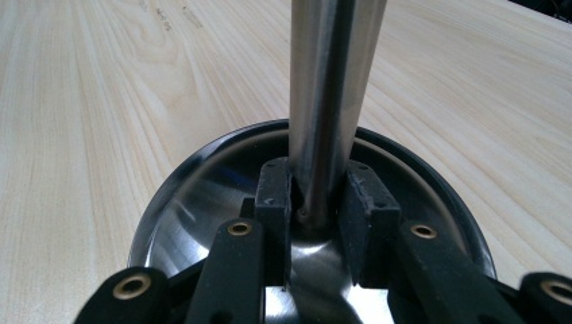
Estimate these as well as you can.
<question>What's the depth of the steel pole at (331, 81) in this frame, in centimetres?</question>
<answer>The depth is 5.6 cm.</answer>
<question>Range to the spot at (47, 281), in centimetres?</question>
<answer>I'd estimate 11.4 cm.</answer>
<question>Can you tell me whether the spot at (521, 250) or the spot at (65, 134) is closer to the camera?</question>
<answer>Looks like the spot at (521, 250).</answer>
<question>Quick one: depth of the spot at (126, 232), in centimetres?</question>
<answer>Depth: 12.8 cm.</answer>
